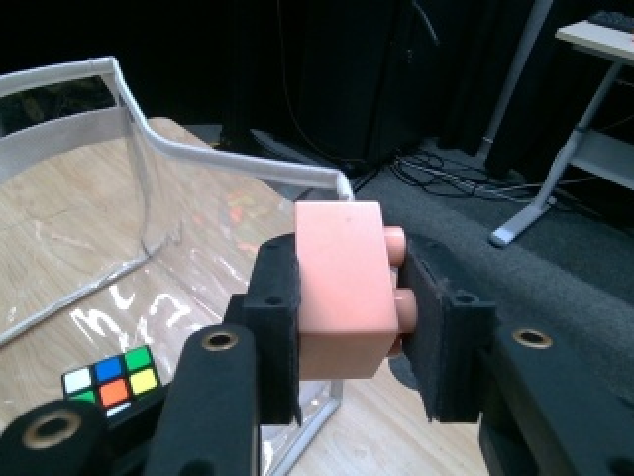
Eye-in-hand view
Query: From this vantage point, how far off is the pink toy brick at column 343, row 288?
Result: 9.1 cm
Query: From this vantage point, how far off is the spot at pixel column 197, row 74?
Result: 155.1 cm
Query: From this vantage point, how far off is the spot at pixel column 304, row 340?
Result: 8.7 cm
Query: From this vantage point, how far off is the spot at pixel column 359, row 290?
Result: 9.1 cm
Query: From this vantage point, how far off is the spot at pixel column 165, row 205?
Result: 46.0 cm
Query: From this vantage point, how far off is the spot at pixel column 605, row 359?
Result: 124.6 cm
